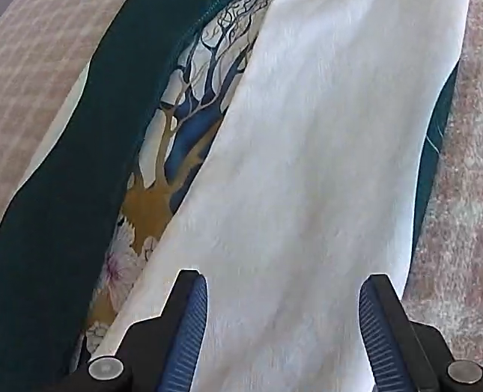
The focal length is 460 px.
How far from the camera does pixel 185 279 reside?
11.1cm

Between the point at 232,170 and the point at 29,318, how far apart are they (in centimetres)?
13.8

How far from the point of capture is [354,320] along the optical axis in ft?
0.511

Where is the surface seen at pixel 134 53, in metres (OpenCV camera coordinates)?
(-0.073, -0.095, 0.296)

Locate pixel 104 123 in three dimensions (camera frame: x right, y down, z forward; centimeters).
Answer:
(-8.4, -4.3, 27.2)

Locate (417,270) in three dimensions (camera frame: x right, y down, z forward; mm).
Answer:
(63, 28, 156)

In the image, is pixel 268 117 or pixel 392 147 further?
pixel 268 117

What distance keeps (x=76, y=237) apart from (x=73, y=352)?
0.063 metres

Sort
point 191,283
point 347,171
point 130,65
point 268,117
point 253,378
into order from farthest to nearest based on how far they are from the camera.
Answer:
1. point 130,65
2. point 268,117
3. point 347,171
4. point 253,378
5. point 191,283

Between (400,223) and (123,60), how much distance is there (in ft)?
0.731

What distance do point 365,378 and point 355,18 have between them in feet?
0.561

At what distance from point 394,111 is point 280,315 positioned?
95mm

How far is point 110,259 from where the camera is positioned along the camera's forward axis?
0.226 m

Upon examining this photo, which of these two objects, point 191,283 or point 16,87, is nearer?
point 191,283

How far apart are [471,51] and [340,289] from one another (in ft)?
0.405

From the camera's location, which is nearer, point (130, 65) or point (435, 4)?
point (435, 4)

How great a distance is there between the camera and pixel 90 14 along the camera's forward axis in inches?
15.51

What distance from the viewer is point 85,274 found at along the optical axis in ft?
0.725

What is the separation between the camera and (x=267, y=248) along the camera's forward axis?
0.603ft

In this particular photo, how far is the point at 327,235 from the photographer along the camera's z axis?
0.570ft

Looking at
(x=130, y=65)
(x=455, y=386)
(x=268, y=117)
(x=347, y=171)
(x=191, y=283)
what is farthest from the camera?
(x=130, y=65)

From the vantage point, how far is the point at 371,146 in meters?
0.181

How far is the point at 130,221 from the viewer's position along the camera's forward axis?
9.11 inches
